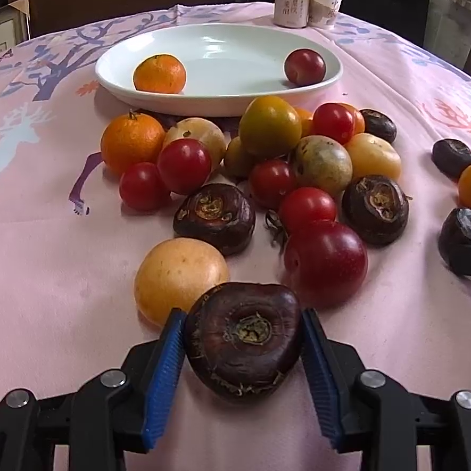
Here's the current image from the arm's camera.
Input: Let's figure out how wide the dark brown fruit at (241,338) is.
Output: I'd estimate 3.9 centimetres.
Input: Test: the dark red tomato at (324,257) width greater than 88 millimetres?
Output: no
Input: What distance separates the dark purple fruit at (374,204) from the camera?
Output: Roughly 17.4 centimetres.
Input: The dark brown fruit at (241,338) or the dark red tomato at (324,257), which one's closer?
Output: It looks like the dark brown fruit is nearer.
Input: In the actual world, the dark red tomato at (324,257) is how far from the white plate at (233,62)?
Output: They're about 30.7 centimetres apart.
